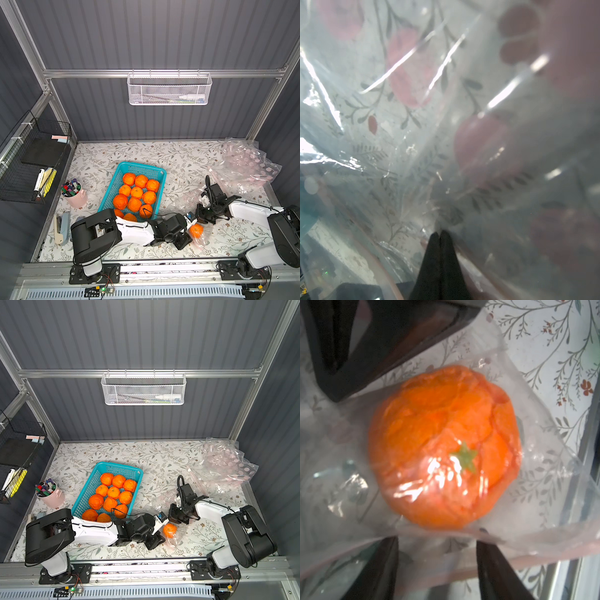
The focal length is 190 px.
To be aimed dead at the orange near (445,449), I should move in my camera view up.
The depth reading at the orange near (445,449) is 0.078 m.
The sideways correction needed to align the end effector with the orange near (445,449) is 0.004 m right.
